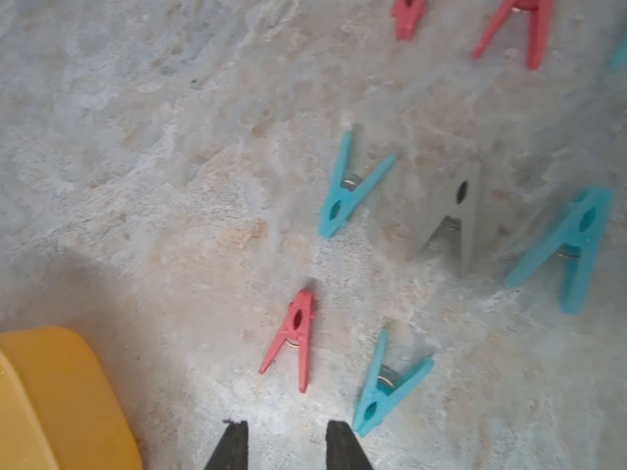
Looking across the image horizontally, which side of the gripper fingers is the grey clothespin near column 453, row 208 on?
right
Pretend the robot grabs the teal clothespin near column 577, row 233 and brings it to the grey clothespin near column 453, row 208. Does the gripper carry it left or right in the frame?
left
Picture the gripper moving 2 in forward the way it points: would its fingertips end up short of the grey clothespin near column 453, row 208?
yes
